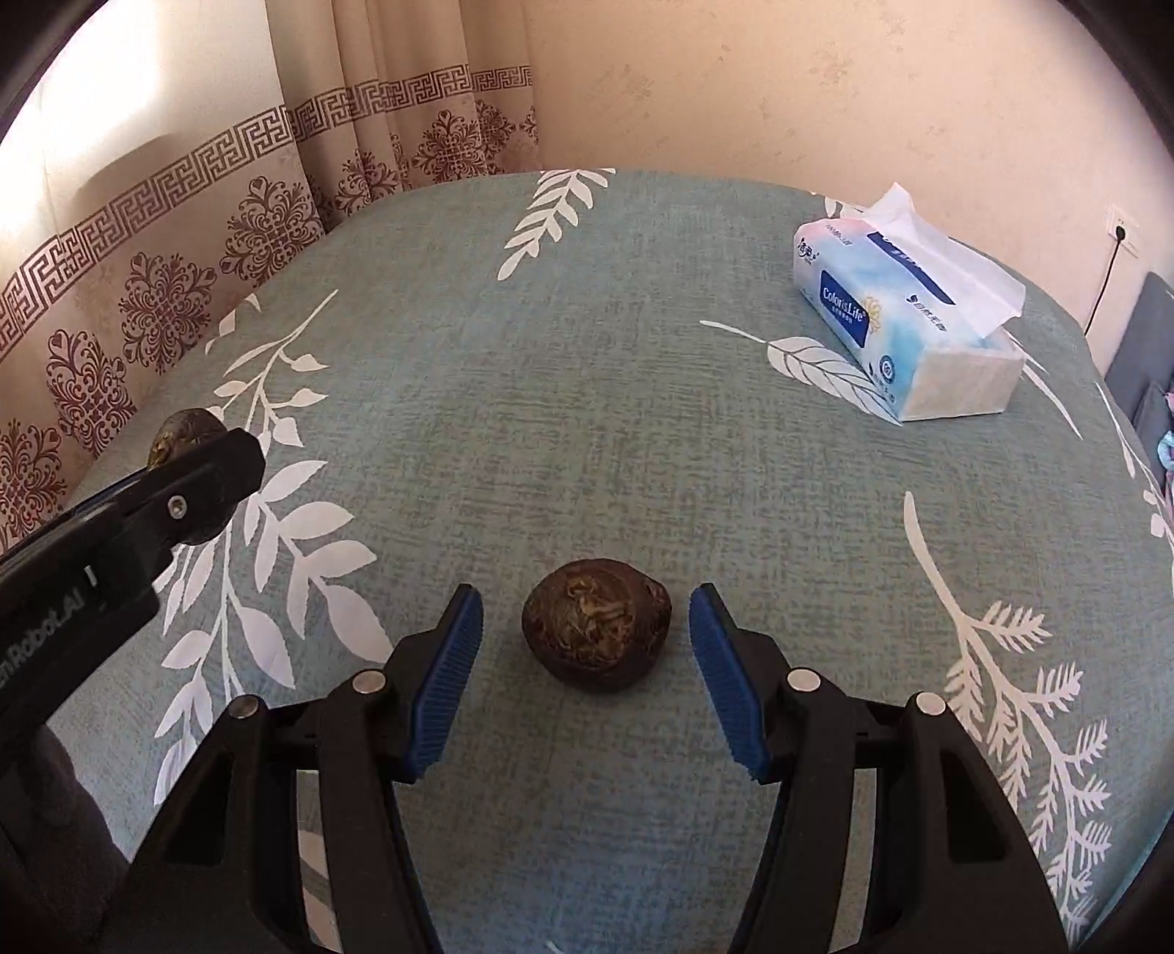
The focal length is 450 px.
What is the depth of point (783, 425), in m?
0.172
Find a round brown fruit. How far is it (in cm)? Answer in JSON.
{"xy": [596, 617], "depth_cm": 11.3}
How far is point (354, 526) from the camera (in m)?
0.161
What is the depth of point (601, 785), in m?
0.104
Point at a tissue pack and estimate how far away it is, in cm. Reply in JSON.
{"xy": [882, 299], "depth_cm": 16.1}
